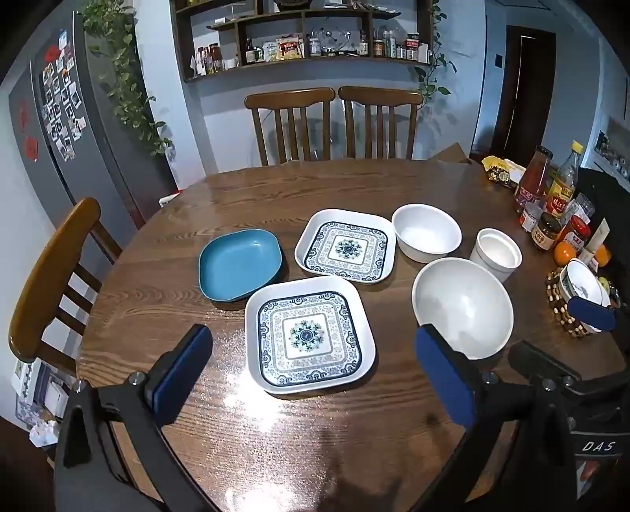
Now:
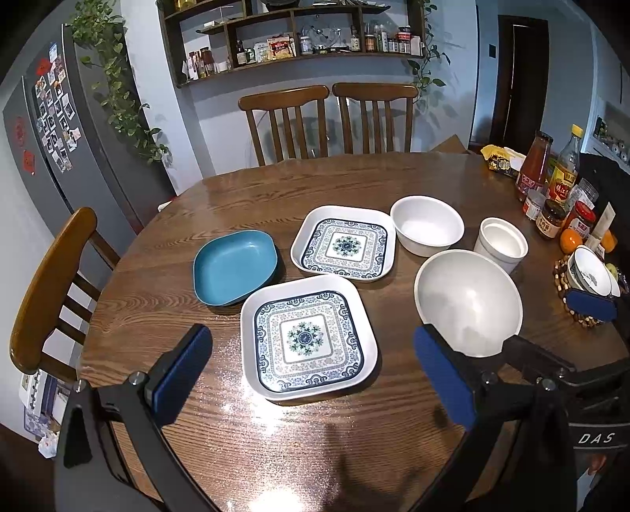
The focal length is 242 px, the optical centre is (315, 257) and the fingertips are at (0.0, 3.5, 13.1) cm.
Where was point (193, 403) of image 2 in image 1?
[195, 395]
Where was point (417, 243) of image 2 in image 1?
[416, 249]
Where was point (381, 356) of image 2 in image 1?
[378, 355]
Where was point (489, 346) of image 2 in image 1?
[482, 349]
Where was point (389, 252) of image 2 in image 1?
[388, 257]
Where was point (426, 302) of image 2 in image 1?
[422, 306]
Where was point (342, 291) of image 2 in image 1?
[343, 292]
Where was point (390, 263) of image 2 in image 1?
[390, 267]
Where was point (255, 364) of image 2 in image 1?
[258, 359]
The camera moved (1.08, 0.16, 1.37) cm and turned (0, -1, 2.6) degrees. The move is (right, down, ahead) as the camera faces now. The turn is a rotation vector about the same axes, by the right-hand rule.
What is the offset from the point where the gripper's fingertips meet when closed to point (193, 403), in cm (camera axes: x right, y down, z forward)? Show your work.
In image 1: (195, 395)
Lens distortion: too large to triangulate
Depth ≈ 22.2 cm
Right of the camera ≈ -14.6 cm
Down from the camera ≈ 17.4 cm
From the fingertips = (right, down, depth) − fingertips = (-14.6, 17.4, 22.2) − (0.0, 3.5, 13.1) = (-14.6, 13.9, 9.1) cm
Would the fingertips close on that exact spot? no
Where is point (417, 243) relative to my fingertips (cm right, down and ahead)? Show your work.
In image 1: (416, 249)
Lens distortion: small
With the camera's turn undone = (416, 249) rotated by (0, 1, -2.6) degrees = (421, 244)
Disparity in x = 421 − 417 = 4 px, too small to triangulate
Depth ≈ 30.1 cm
Right of the camera ≈ 13.6 cm
Down from the camera ≈ -1.9 cm
From the fingertips = (right, down, depth) − fingertips = (13.6, -1.9, 30.1) − (0.0, 3.5, 13.1) = (13.6, -5.4, 17.0) cm
Would the fingertips close on that exact spot? no
